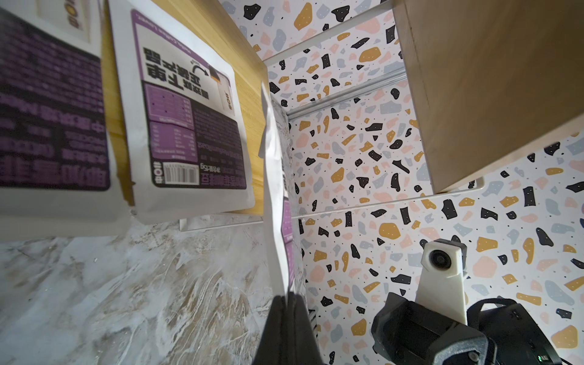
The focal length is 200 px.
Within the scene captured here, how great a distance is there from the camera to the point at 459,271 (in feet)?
0.723

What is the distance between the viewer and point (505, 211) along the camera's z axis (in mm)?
586

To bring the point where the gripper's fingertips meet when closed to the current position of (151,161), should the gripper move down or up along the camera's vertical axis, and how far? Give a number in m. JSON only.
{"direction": "up", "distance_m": 0.064}

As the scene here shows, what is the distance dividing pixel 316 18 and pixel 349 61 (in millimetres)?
188

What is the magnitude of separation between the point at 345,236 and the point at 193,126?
2.274 ft

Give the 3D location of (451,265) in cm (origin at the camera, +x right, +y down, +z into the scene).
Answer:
(17.9, 7.7, 22.4)

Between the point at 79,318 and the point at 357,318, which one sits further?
the point at 357,318

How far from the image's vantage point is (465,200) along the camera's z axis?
624mm

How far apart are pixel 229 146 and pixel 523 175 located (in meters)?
0.827

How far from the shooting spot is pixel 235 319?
37.6 centimetres

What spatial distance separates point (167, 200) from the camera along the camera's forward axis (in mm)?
110

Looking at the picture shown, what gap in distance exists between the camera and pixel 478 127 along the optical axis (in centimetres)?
9.8

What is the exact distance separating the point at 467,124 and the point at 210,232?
1.150 ft

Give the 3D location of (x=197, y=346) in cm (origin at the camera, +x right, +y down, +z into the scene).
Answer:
(-13.2, 21.3, 29.8)

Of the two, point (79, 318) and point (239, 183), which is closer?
point (239, 183)

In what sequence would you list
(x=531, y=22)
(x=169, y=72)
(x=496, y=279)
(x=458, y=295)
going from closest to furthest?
(x=531, y=22) < (x=169, y=72) < (x=458, y=295) < (x=496, y=279)

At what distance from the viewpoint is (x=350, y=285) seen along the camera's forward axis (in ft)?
2.343

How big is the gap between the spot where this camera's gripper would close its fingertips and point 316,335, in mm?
779

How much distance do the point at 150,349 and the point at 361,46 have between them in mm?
770

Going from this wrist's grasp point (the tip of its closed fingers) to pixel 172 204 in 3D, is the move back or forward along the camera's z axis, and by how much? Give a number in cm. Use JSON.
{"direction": "forward", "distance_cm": 1.8}

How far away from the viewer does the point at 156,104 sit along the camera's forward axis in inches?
4.42

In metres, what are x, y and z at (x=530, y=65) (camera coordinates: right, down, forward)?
(0.076, -0.037, 0.065)

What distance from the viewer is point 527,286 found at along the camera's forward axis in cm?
54.9

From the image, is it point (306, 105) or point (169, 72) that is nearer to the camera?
point (169, 72)

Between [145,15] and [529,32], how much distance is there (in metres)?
0.172

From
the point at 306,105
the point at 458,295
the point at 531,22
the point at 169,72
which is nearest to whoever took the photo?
the point at 531,22

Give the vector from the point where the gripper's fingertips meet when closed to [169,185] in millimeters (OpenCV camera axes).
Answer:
(-65, -53, 17)
